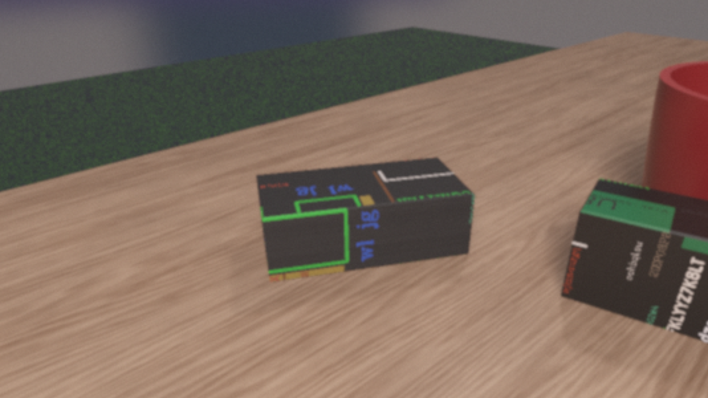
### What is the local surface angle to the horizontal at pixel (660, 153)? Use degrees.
84 deg

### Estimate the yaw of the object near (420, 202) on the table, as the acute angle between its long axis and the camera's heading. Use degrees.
78 deg

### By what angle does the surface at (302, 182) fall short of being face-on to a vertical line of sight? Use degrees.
0 deg

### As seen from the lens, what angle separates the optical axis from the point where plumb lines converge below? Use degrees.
64 deg

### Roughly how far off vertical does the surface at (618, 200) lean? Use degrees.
90 deg

